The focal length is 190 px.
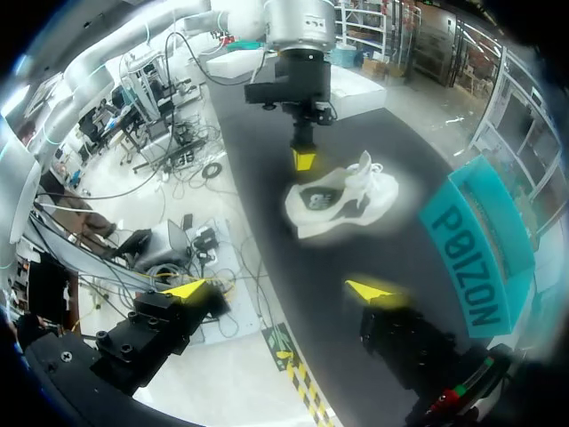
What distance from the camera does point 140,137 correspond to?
2.376 metres

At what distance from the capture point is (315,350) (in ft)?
0.964

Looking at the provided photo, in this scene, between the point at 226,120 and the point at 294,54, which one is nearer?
the point at 294,54

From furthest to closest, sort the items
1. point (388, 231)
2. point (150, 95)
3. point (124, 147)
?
point (124, 147)
point (150, 95)
point (388, 231)

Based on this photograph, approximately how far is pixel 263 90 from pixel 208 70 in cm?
154.4

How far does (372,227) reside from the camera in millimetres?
400

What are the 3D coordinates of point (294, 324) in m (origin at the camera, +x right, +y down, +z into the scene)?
(0.032, 0.218, 0.328)

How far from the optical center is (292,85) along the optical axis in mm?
198

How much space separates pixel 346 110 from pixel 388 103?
7.298ft

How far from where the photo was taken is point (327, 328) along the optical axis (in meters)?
0.313

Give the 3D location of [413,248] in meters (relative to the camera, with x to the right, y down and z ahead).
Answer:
(0.321, 0.081, 0.356)

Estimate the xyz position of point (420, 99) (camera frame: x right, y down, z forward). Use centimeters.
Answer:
(244.2, -197.9, 205.3)

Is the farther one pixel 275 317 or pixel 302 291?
pixel 275 317

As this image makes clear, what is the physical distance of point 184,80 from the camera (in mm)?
3117

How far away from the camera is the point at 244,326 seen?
0.899m

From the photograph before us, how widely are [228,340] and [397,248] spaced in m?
1.046

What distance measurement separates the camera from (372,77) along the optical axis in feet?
7.422

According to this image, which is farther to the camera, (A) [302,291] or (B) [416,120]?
(B) [416,120]

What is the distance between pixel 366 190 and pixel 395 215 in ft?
0.442

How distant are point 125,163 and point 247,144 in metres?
2.784

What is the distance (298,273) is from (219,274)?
809mm

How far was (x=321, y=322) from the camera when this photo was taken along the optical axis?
0.322 metres

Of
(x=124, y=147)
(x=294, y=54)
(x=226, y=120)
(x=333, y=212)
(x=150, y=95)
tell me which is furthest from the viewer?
(x=124, y=147)
